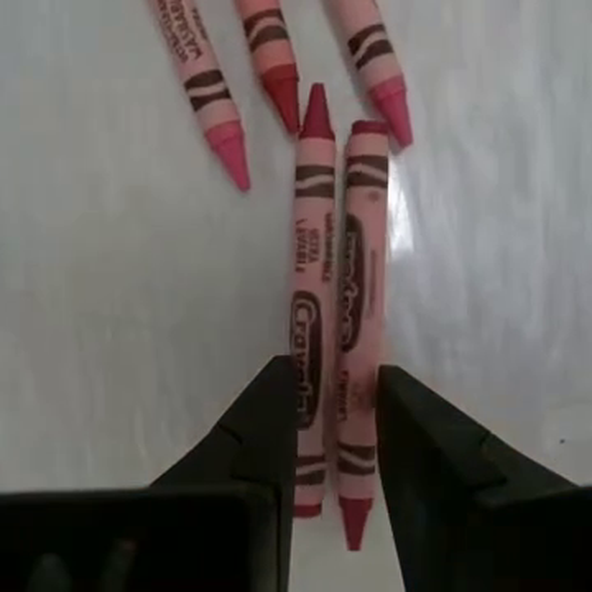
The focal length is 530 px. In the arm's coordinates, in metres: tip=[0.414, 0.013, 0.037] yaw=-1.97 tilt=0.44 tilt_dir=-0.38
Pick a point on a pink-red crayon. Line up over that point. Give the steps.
Pink-red crayon: at (193, 55)
Spot straight below the gripper: (333, 383)
Offset right in the image ~ -0.033 m
Offset up in the image ~ 0.075 m
Image right, in the arm's axes = (cos(yaw), sin(yaw)) = (cos(-1.97), sin(-1.97)) = (-0.389, -0.921)
Image up, in the arm's axes = (-sin(yaw), cos(yaw)) = (0.921, -0.389)
Move = offset right * image right + offset up * image up = -0.033 * (-0.389, -0.921) + 0.075 * (0.921, -0.389) = (0.082, 0.001) m
Goal = tip + move = (0.414, 0.013) + (0.082, 0.001) = (0.496, 0.014) m
Distance to move = sqrt(0.082**2 + 0.001**2) = 0.082 m
Lined up already (within 0.02 m)? 0.082 >= 0.02, so no
